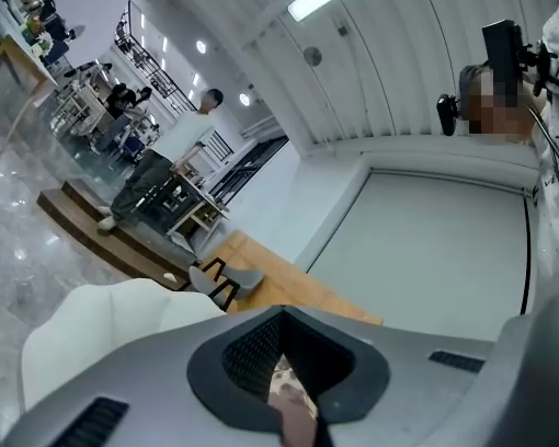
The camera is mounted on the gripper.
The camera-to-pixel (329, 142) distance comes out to 230 cm.
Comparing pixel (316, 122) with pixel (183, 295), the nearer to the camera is pixel (183, 295).
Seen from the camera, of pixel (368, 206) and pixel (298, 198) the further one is pixel (298, 198).
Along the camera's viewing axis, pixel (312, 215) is 166 cm out.
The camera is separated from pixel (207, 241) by 220 cm.
